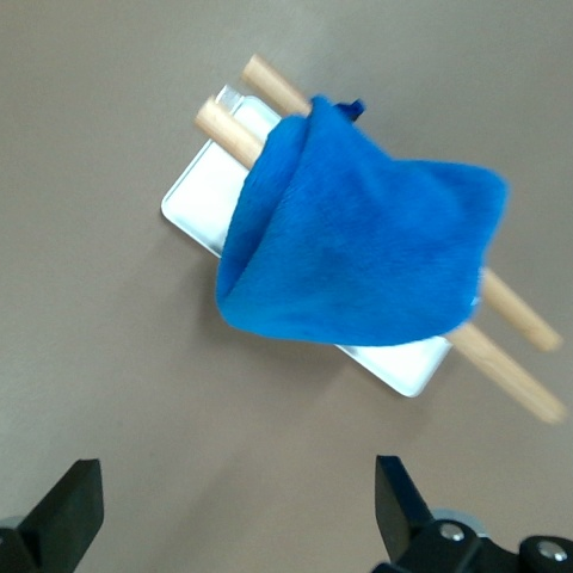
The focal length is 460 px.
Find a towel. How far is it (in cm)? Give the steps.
Position in the image: (355, 247)
Opposite edges: (239, 200), (480, 271)
Apparent span = √((480 − 239)² + (271 − 200)²) = 251 px
Physical span ≈ 11.7 cm
Distance = focal length × physical span ÷ apparent span = 460 × 11.7 ÷ 251 = 21.4 cm
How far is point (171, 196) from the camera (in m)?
0.32
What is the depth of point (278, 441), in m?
0.34
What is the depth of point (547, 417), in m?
0.24
